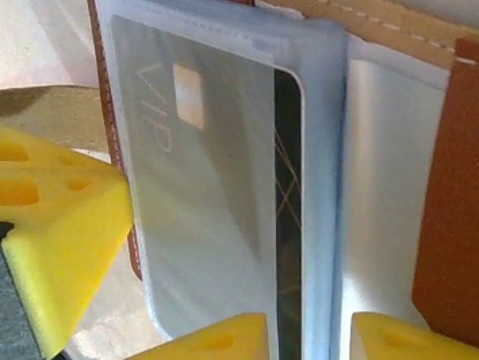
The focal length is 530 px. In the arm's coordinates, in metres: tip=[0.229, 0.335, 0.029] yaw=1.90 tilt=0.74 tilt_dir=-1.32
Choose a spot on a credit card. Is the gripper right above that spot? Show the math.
Credit card: pixel (288, 246)
Spot straight below the gripper: (322, 328)
Offset right in the picture ≈ -0.007 m
Offset up in the picture ≈ 0.016 m
Picture right, in the arm's axes = (cos(yaw), sin(yaw)) = (cos(1.90), sin(1.90)) = (-0.323, 0.946)
Picture up, in the arm's axes = (-sin(yaw), cos(yaw)) = (-0.946, -0.323)
Move = offset right × picture right + offset up × picture up = -0.007 × (-0.323, 0.946) + 0.016 × (-0.946, -0.323) = (-0.013, -0.012) m
Goal = tip + move = (0.229, 0.335) + (-0.013, -0.012) = (0.216, 0.323) m
Distance to move = √((-0.013)² + (-0.012)²) = 0.018 m
Lined up (within 0.02 m)? 0.018 < 0.02, so yes
